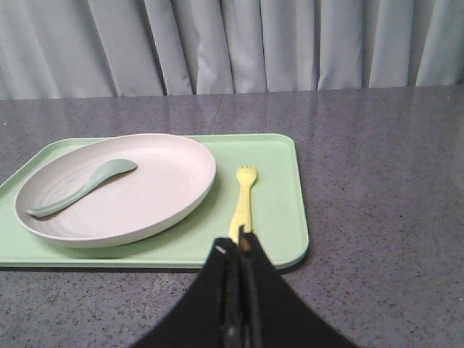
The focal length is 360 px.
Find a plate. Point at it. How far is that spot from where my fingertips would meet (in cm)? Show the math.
Where the fingertips would meet: pixel (238, 263), depth ≈ 11.7 cm
Plate: pixel (129, 209), depth ≈ 40.5 cm
Forward = object depth - fingertip depth = 40.5 - 11.7 = 28.8 cm
Right of the fingertips ≈ -11.6 cm
Down from the fingertips ≈ 1.8 cm
Straight-line distance = √(forward² + right² + down²) = √(28.8² + (-11.6)² + 1.8²) = 31.1 cm
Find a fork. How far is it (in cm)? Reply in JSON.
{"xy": [247, 173], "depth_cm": 44.9}
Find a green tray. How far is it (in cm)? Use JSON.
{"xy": [183, 246], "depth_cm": 35.1}
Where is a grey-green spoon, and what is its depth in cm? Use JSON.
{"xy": [118, 166], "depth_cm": 46.8}
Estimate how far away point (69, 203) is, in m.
0.42
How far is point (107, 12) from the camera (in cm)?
69.5
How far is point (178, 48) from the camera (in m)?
0.73
